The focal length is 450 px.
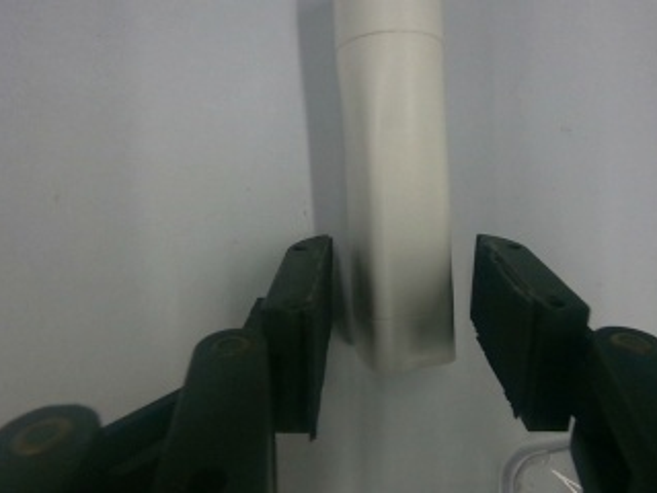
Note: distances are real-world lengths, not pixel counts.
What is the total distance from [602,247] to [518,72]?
0.056m

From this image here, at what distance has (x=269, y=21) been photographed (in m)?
0.106

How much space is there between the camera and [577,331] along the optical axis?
2.59 inches

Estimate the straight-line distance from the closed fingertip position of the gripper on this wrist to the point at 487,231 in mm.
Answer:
28

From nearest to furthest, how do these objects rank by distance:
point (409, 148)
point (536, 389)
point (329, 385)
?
point (536, 389), point (409, 148), point (329, 385)

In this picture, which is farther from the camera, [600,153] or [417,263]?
[600,153]

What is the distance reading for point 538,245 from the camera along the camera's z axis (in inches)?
4.75

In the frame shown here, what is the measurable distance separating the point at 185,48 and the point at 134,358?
0.070 meters

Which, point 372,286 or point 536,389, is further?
point 372,286

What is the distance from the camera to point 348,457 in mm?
111

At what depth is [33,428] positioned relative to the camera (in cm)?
5.5

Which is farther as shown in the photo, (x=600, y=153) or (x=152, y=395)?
(x=600, y=153)

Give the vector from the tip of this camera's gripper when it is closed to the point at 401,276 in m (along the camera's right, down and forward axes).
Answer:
(-0.002, 0.000, -0.020)

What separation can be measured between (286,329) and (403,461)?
0.224 ft

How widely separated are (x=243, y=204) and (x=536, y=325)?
0.224 feet

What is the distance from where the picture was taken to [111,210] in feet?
0.330

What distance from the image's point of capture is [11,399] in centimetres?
9.8

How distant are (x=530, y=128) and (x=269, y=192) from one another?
0.242 feet

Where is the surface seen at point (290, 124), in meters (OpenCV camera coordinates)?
(-0.009, -0.029, 0.107)

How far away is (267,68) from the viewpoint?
0.106 m

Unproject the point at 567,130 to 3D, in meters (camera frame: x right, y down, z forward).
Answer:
(0.068, -0.033, 0.122)

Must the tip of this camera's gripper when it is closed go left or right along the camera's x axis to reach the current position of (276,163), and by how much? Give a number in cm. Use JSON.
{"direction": "left", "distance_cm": 3.0}

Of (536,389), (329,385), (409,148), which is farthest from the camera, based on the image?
(329,385)

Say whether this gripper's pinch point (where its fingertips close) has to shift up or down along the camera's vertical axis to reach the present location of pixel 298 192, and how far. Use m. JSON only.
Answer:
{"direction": "up", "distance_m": 0.019}

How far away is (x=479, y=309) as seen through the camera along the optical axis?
9.0 centimetres

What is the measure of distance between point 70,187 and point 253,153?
3.9 cm

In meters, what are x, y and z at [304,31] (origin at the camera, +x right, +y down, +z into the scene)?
(-0.006, -0.052, 0.108)
